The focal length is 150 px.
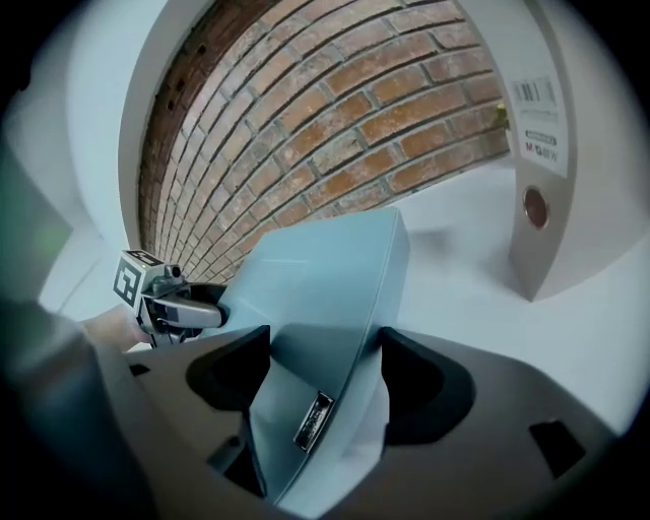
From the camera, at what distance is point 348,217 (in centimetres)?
12.3

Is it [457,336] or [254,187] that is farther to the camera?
[254,187]

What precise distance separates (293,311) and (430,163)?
14.79 inches

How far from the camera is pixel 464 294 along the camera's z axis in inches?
4.82

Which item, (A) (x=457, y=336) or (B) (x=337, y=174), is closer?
(A) (x=457, y=336)

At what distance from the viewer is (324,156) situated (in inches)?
11.95

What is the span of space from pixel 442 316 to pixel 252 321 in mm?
174

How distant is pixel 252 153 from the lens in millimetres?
320

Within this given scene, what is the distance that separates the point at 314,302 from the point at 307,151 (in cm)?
33.4

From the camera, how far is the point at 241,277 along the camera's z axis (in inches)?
6.02

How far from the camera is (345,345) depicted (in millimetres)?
72

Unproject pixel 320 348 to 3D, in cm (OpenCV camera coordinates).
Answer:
(-0.3, 5.1, 7.7)

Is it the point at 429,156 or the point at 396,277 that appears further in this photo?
the point at 429,156

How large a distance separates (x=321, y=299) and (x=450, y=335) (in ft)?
0.409

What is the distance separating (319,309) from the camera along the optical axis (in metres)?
0.093

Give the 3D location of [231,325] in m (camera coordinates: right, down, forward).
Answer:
(-0.086, 0.064, 0.121)

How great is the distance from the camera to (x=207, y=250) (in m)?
0.628

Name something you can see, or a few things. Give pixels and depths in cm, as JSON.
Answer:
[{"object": "binder", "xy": [325, 274], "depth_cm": 10.4}]
